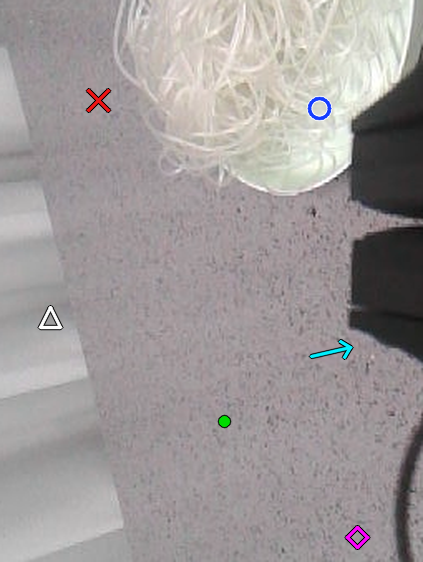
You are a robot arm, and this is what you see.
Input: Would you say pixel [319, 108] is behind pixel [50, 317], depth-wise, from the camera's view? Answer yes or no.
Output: no
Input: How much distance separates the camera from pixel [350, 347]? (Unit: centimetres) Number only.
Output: 41.7
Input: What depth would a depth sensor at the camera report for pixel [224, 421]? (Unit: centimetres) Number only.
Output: 53.4
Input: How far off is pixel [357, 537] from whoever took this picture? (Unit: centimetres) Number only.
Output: 44.3
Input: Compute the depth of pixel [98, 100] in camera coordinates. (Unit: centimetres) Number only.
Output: 60.3
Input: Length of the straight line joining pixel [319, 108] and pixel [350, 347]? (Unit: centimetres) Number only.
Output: 12.4
